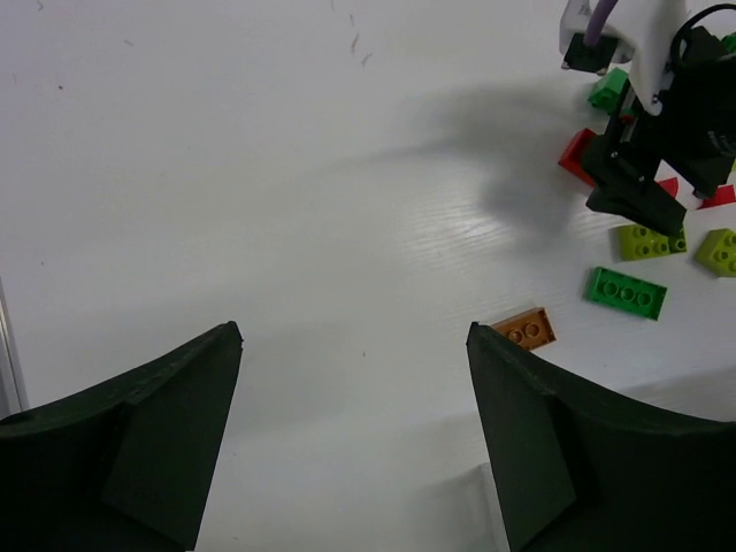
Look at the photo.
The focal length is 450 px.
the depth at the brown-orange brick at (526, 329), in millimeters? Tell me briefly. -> The z-distance from the camera to the brown-orange brick at (526, 329) is 393 millimetres.
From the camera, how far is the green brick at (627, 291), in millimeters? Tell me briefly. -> Relative to the camera, the green brick at (627, 291) sits at a depth of 398 millimetres.
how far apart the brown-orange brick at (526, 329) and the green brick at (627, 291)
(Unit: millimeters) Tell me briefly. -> Going straight from the brown-orange brick at (526, 329) to the green brick at (627, 291) covers 98 millimetres.
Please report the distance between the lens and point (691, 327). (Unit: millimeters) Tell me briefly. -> Point (691, 327) sits 407 millimetres from the camera.
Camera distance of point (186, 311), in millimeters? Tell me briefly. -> In this image, the depth of point (186, 311) is roughly 398 millimetres.
